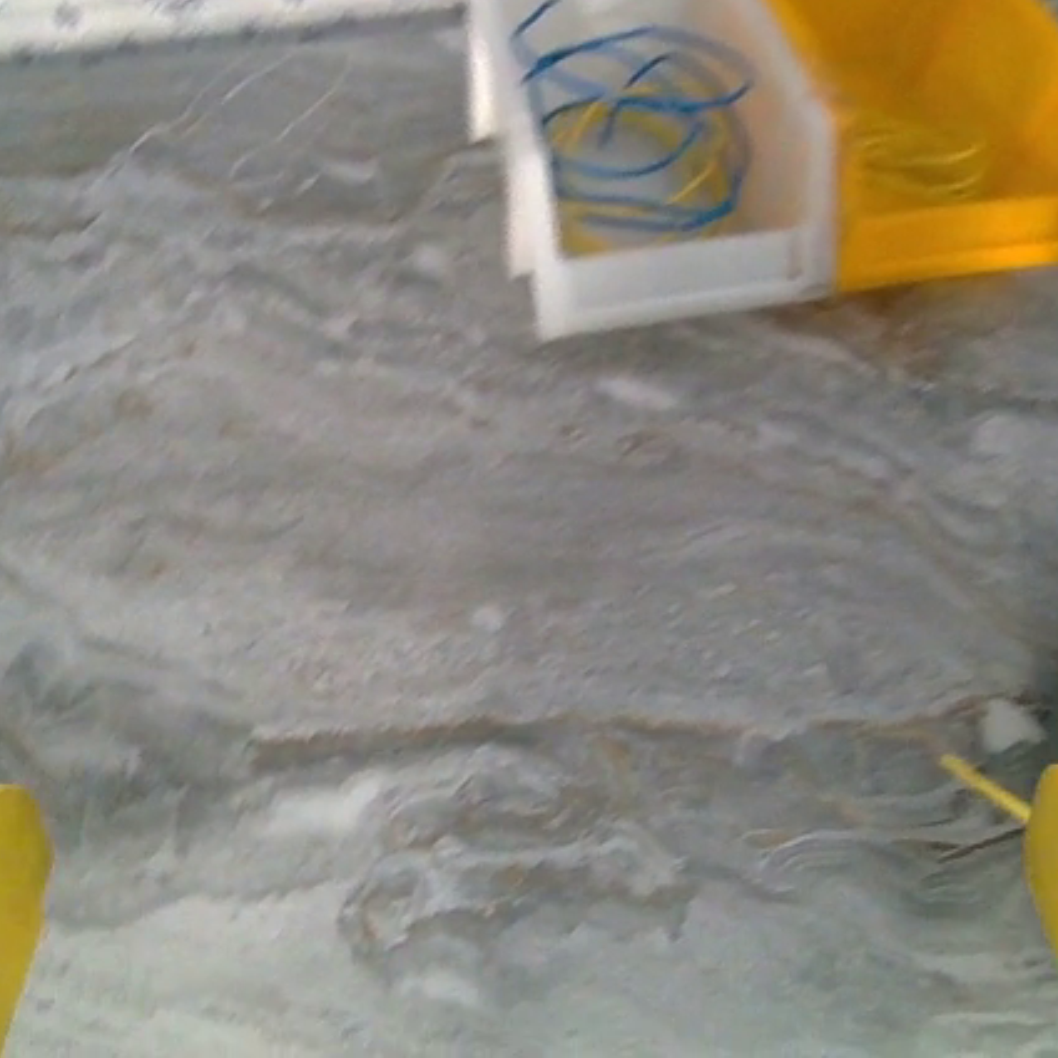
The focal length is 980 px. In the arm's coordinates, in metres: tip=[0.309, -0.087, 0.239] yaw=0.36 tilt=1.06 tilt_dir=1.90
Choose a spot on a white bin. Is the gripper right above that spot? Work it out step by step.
White bin: at (678, 294)
Going straight down, the gripper lands at: (495, 1033)
Gap right in the picture ≈ 0.067 m
Gap up in the picture ≈ 0.247 m
Picture right, in the arm's axes = (cos(yaw), sin(yaw)) = (cos(0.36), sin(0.36)) = (0.936, 0.352)
Picture up, in the arm's axes = (-sin(yaw), cos(yaw)) = (-0.352, 0.936)
Move = gap right · picture right + gap up · picture up = 0.067 · (0.936, 0.352) + 0.247 · (-0.352, 0.936) = (-0.024, 0.255) m
Target = tip + move = (0.309, -0.087) + (-0.024, 0.255) = (0.285, 0.168) m
Distance to move = √((-0.024)² + 0.255²) = 0.256 m
Lined up (within 0.02 m)? 0.256 ≥ 0.02, so no
